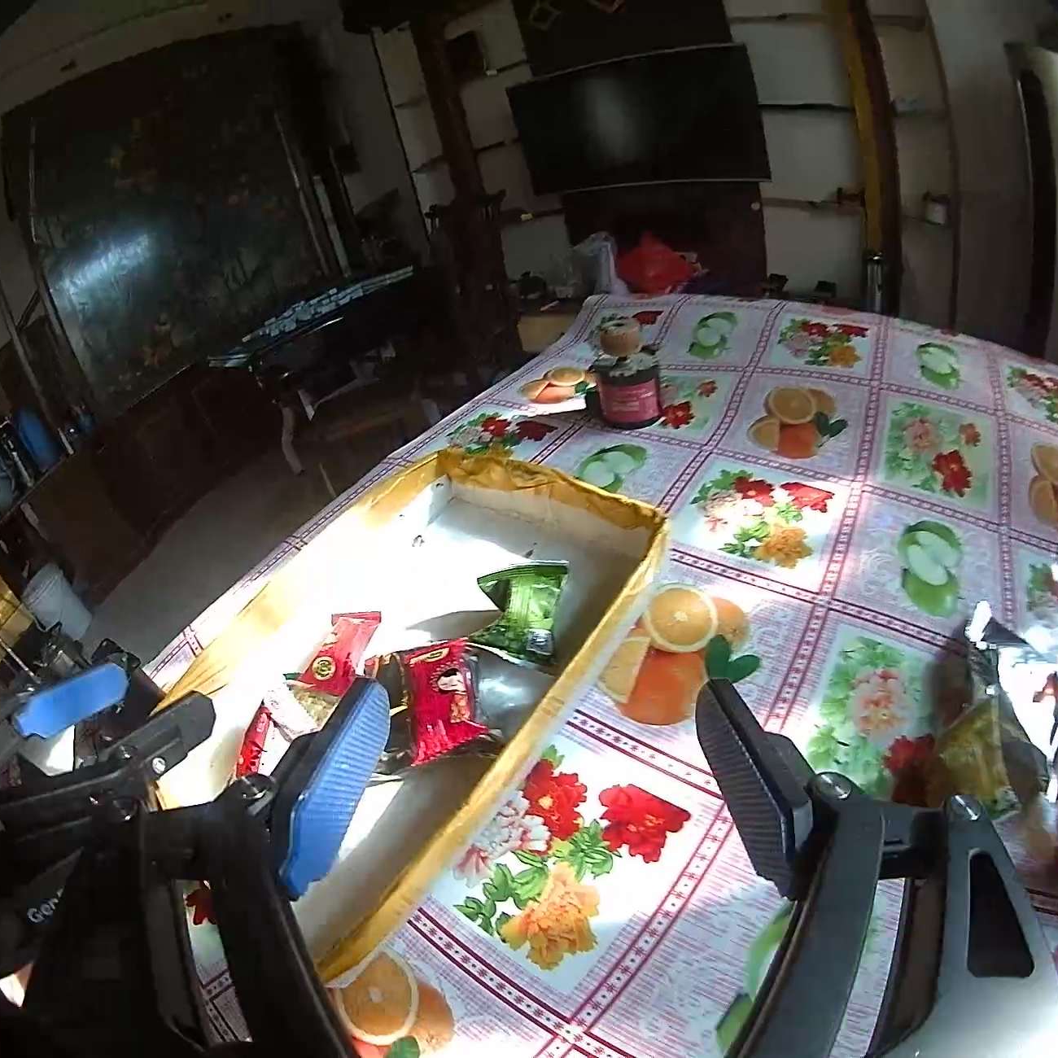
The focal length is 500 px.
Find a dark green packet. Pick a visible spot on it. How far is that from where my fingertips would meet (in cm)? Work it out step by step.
Where the fingertips would meet: pixel (545, 689), depth ≈ 12.9 cm
Dark green packet: pixel (527, 592), depth ≈ 25.9 cm
Forward = object depth - fingertip depth = 25.9 - 12.9 = 13.0 cm
Right of the fingertips ≈ -0.8 cm
Down from the fingertips ≈ -1.5 cm
Distance = √(forward² + right² + down²) = √(13.0² + (-0.8)² + (-1.5)²) = 13.1 cm
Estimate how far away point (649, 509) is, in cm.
27.6
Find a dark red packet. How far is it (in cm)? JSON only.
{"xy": [337, 659], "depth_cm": 25.5}
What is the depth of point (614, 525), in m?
0.297
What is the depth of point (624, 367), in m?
0.391
